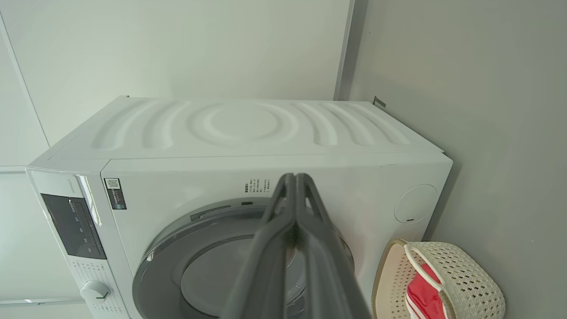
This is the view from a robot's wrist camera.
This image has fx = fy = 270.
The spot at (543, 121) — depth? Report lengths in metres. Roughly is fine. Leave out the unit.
0.37
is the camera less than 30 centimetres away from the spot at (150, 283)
no
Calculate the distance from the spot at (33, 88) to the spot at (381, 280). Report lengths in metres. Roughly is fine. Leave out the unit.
1.23
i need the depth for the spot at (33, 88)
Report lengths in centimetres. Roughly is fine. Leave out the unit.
89
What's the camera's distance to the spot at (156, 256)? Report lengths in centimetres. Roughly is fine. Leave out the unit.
48
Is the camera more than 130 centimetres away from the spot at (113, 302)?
no
